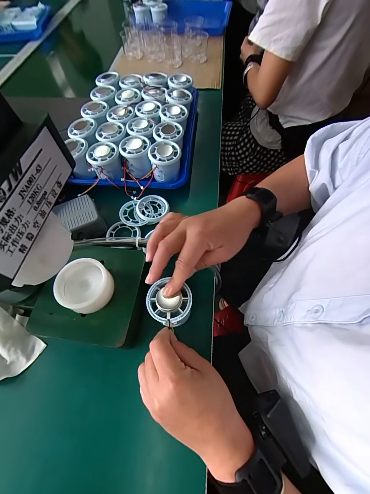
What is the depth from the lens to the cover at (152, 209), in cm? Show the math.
Edge pixels: (136, 209), (169, 209)
True size across the line of sight ≈ 5.9 cm
Size in pixels = 169 − 136 = 33 px
Focal length ≈ 220 px
Depth = focal length × true size ÷ size in pixels = 220 × 5.9 ÷ 33 = 39.3 cm
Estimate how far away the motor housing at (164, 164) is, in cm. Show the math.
Edge pixels: (164, 140), (164, 182)
True size across the line of sight ≈ 7.7 cm
Size in pixels = 182 − 140 = 42 px
Depth = focal length × true size ÷ size in pixels = 220 × 7.7 ÷ 42 = 40.3 cm
